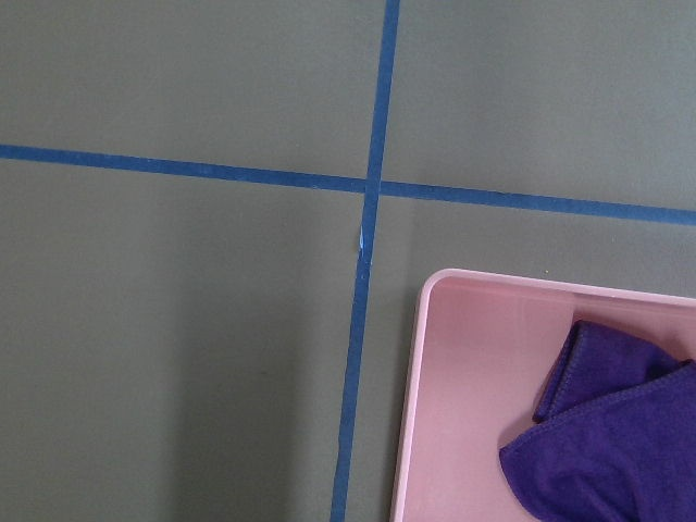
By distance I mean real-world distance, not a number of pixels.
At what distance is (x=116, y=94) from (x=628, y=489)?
0.443m

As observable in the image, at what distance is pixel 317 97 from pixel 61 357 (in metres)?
0.263

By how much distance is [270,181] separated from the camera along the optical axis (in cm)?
36.0

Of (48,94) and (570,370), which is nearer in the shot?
(570,370)

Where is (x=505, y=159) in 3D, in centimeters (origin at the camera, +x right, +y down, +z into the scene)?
(11.0, -7.1, 35.4)

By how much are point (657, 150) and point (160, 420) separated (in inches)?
15.74

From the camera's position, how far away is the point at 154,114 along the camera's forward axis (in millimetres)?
363

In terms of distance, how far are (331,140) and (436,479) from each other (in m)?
0.249

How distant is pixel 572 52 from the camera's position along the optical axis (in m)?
0.354

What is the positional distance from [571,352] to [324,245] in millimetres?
185

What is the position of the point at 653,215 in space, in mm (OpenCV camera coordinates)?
(212, -30, 351)

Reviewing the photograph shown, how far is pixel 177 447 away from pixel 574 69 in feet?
1.277

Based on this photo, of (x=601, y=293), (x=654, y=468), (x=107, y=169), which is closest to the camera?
(x=601, y=293)

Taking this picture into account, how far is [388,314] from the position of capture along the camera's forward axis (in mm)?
356

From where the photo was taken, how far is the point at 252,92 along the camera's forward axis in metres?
0.361

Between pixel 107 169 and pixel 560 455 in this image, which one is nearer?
pixel 560 455

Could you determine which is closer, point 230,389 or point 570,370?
point 570,370

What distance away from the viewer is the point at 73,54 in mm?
365

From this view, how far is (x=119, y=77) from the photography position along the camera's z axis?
36.4 cm

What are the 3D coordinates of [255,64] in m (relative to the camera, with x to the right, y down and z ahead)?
(-0.068, -0.140, 0.361)

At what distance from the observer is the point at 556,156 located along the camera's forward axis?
1.159 ft

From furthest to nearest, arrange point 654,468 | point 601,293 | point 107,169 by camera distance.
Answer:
point 107,169, point 654,468, point 601,293

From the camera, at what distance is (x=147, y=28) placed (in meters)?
0.364
